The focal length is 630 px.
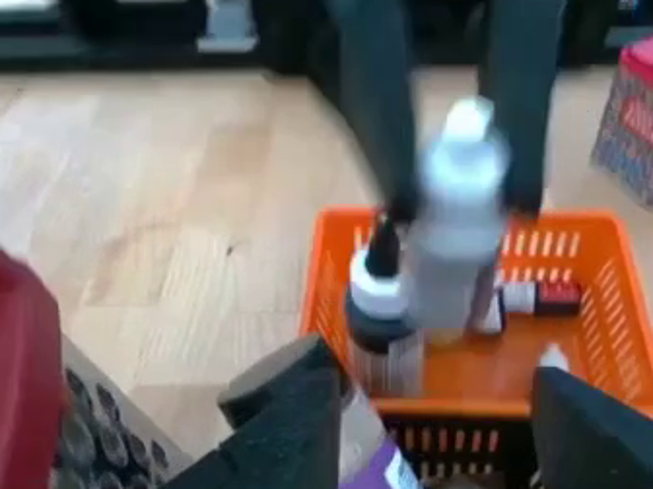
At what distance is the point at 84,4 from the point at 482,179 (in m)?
0.122

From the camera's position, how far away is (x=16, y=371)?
11.5cm

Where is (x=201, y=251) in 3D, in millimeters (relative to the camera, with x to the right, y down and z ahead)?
(-76, 5, 391)

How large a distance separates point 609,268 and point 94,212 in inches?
12.41

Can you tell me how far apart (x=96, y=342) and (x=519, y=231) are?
235mm

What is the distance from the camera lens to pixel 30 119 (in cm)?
49.6

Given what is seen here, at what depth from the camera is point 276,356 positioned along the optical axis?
0.742 feet

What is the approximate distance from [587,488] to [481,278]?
41 mm

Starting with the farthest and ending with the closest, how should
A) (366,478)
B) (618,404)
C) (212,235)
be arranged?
(212,235) → (366,478) → (618,404)

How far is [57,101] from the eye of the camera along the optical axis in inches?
19.95

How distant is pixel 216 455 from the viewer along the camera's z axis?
0.073m

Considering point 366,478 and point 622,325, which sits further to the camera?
point 622,325

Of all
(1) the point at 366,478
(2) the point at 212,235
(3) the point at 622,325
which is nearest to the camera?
(1) the point at 366,478

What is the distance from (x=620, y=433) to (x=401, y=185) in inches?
1.90

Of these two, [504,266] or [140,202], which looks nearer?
[504,266]

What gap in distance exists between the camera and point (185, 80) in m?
0.516

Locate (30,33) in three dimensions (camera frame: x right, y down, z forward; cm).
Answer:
(-24.6, -17.5, 55.3)

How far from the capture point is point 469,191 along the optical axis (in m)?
0.093

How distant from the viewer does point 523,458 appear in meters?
0.247

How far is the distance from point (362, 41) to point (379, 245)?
0.131 meters

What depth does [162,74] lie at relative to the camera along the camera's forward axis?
20.57 inches

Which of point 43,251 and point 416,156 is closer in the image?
point 416,156

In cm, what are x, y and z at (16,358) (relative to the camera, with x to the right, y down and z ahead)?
(-5.6, 2.1, 11.7)
